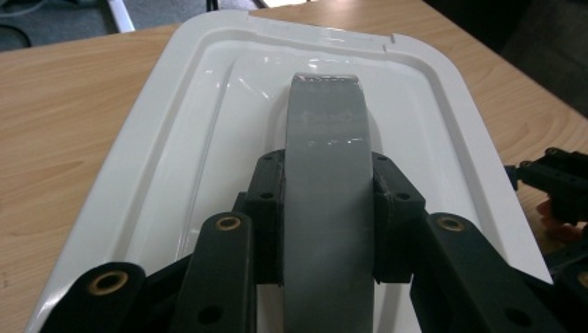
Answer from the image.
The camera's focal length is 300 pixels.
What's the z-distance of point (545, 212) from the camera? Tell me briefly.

Approximately 0.261 metres.

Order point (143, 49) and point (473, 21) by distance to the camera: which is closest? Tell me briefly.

Point (143, 49), by the look of it.

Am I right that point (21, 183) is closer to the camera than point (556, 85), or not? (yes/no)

Yes.

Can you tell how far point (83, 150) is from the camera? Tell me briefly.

Maybe 0.283 metres.

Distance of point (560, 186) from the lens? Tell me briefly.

About 0.218 metres.

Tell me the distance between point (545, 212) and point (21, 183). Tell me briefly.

It's about 0.455 metres.

